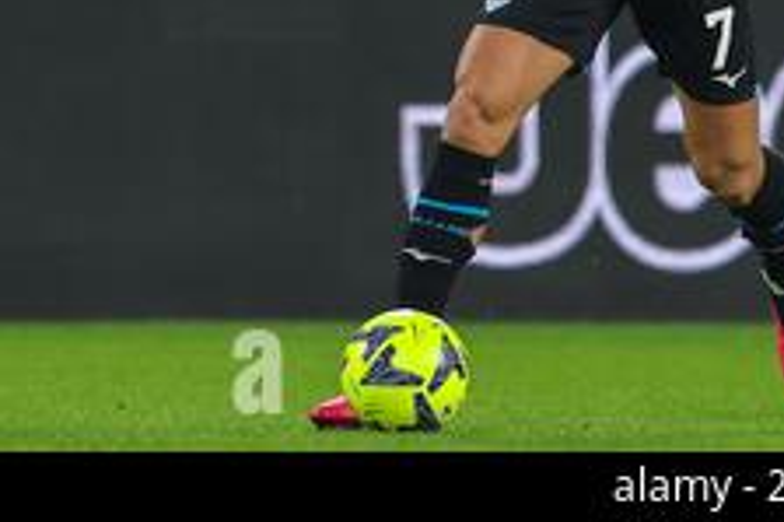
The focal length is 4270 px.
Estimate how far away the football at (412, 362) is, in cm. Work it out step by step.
Endpoints: (338, 379), (471, 378)
True size: about 30.0 cm
Apparent size = sqrt((471 - 338)^2 + (379 - 378)^2) = 133 px
Distance = focal length * true size / apparent size = 4270 * 30.0 / 133 = 963.2 cm
